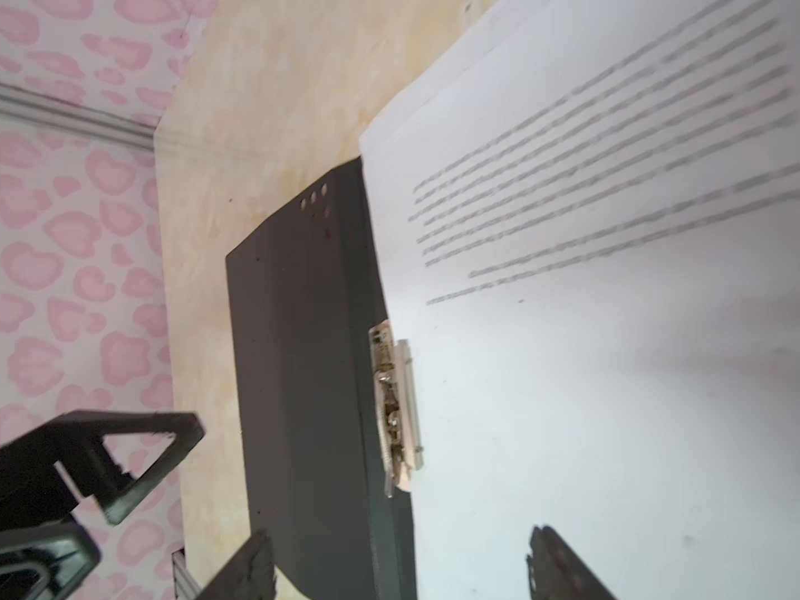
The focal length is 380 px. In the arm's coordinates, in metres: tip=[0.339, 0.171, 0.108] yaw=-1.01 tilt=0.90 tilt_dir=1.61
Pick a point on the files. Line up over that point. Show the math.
Files: pixel (621, 405)
Where the gripper would land: (558, 452)
Offset right in the image ≈ 0.023 m
Offset up in the image ≈ 0.023 m
Image right, in the arm's axes = (cos(yaw), sin(yaw)) = (cos(-1.01), sin(-1.01)) = (0.532, -0.847)
Image up, in the arm's axes = (-sin(yaw), cos(yaw)) = (0.847, 0.532)
Move = offset right × image right + offset up × image up = 0.023 × (0.532, -0.847) + 0.023 × (0.847, 0.532) = (0.032, -0.007) m
Target = tip + move = (0.339, 0.171) + (0.032, -0.007) = (0.371, 0.164) m
Distance to move = √(0.032² + (-0.007)²) = 0.033 m
Lined up before the move (within 0.02 m)? 0.033 ≥ 0.02, so no
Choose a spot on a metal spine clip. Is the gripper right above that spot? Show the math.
Metal spine clip: pixel (398, 405)
Where the gripper would land: (558, 452)
Offset right in the image ≈ -0.096 m
Offset up in the image ≈ 0.003 m
Image right, in the arm's axes = (cos(yaw), sin(yaw)) = (cos(-1.01), sin(-1.01)) = (0.532, -0.847)
Image up, in the arm's axes = (-sin(yaw), cos(yaw)) = (0.847, 0.532)
Move = offset right × image right + offset up × image up = -0.096 × (0.532, -0.847) + 0.003 × (0.847, 0.532) = (-0.049, 0.083) m
Target = tip + move = (0.339, 0.171) + (-0.049, 0.083) = (0.290, 0.254) m
Distance to move = √((-0.049)² + 0.083²) = 0.096 m
Lined up (within 0.02 m)? 0.096 ≥ 0.02, so no
